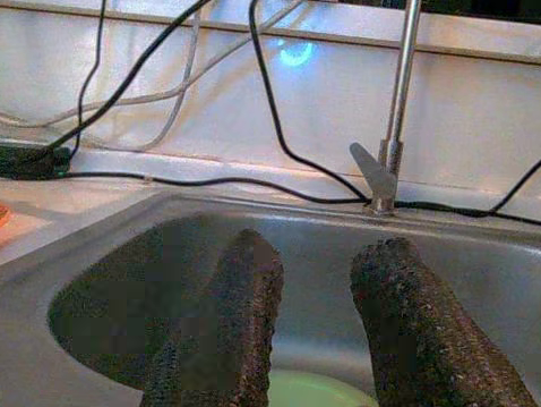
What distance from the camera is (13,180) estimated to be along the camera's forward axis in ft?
1.683

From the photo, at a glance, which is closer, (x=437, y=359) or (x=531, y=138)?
(x=437, y=359)

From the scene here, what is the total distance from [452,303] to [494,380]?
0.017 m

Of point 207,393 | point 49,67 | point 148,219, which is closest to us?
point 207,393

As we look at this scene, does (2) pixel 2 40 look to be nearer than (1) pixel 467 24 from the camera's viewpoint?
No

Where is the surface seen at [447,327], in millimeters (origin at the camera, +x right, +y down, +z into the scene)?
(27, 19, 68)

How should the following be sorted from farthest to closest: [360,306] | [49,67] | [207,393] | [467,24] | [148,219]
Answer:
1. [49,67]
2. [467,24]
3. [148,219]
4. [360,306]
5. [207,393]

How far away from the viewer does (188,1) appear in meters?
0.537

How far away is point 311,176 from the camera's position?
0.570 metres

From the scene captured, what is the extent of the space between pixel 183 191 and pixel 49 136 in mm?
190

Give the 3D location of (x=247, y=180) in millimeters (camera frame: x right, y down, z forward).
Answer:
(-29, -28, 574)

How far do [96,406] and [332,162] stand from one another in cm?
46.2

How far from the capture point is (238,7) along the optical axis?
532 millimetres

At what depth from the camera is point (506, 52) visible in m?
0.510

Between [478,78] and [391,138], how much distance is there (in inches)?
5.51

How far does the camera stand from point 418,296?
0.249ft

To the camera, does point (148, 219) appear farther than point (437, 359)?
Yes

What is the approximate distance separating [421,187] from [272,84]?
0.228 meters

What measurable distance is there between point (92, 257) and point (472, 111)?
1.526 feet

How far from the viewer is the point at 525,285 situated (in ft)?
1.514

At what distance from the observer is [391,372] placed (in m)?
0.078

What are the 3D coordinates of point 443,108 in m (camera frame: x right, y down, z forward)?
(0.212, -0.117, 0.552)

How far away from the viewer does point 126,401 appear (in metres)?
0.153
